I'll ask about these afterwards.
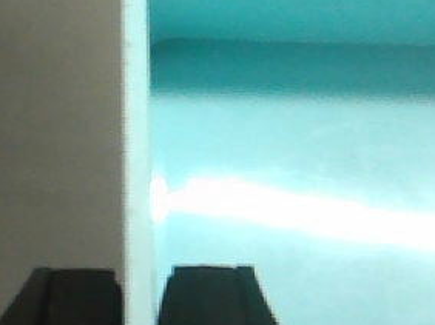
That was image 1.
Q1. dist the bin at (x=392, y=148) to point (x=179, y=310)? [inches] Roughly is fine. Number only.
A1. 6

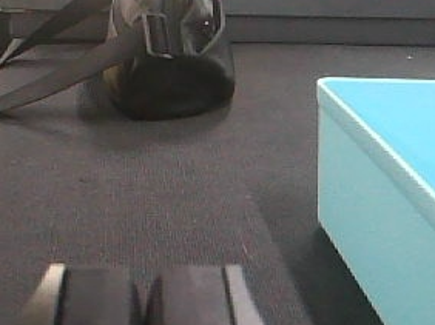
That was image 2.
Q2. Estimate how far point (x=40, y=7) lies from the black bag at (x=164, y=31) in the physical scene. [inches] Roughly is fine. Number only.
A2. 16

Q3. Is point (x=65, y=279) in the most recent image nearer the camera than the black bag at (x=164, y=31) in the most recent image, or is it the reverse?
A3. point (x=65, y=279) in the most recent image

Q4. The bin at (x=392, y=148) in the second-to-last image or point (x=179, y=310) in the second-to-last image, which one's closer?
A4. point (x=179, y=310) in the second-to-last image

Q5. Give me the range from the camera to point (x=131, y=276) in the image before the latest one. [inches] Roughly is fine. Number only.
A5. 4

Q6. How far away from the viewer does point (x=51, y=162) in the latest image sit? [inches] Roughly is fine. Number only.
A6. 25

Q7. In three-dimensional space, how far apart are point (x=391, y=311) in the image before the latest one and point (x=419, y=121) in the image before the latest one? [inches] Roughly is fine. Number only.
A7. 2

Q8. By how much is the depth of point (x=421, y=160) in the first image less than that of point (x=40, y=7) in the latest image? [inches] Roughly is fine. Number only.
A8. 31

